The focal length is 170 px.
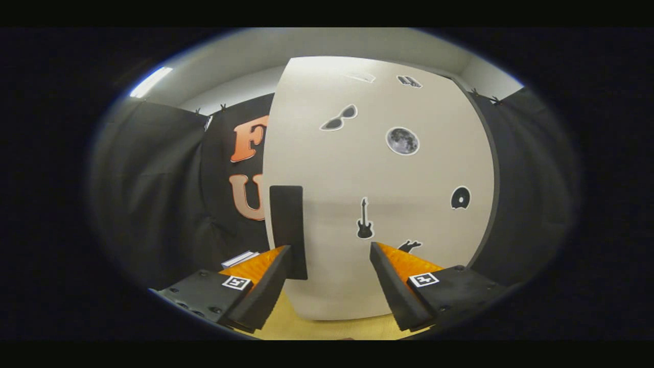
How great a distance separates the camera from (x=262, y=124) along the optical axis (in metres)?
0.852

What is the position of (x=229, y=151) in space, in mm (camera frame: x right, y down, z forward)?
(-651, -290, 902)

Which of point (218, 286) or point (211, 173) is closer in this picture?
point (218, 286)

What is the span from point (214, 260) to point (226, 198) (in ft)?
1.712

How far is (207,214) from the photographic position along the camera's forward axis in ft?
2.972

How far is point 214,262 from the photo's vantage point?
843 millimetres

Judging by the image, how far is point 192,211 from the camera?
0.807 metres

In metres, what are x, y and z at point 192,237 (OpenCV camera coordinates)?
(-0.894, 0.351, 0.766)

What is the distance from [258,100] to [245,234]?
38.90 inches

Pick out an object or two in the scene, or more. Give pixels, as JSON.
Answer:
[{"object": "white cabinet", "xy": [378, 168]}, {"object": "dark vertical handle", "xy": [288, 229]}, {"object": "pale yellow tabletop", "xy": [327, 327]}]

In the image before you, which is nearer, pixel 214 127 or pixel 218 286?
pixel 218 286

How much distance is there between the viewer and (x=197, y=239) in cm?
79.5

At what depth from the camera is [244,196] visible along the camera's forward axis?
87.7 cm

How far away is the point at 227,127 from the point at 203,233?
84.5 centimetres

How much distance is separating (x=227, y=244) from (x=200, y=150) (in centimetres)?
78.4

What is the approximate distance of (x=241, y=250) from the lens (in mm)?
894

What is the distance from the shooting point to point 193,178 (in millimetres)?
840
